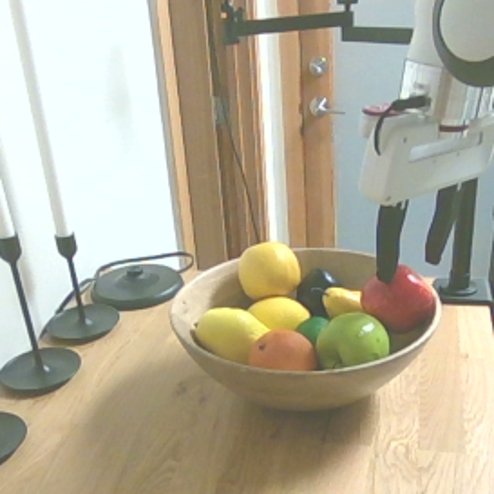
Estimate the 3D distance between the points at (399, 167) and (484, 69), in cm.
13.7
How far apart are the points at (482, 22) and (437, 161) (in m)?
0.196
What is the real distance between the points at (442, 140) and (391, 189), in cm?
8.8
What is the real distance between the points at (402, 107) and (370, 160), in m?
0.055
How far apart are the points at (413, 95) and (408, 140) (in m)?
0.054
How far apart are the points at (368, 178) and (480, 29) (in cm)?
17.9
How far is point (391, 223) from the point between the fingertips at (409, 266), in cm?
8.8
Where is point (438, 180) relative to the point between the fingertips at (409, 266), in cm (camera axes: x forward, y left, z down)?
-6.7, -1.5, -8.3
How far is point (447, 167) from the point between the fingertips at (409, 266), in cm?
11.8
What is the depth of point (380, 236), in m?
0.749
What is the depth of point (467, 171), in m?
0.770
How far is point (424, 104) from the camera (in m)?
0.680
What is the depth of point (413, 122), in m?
0.672
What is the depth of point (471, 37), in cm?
54.0
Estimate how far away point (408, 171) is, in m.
0.687
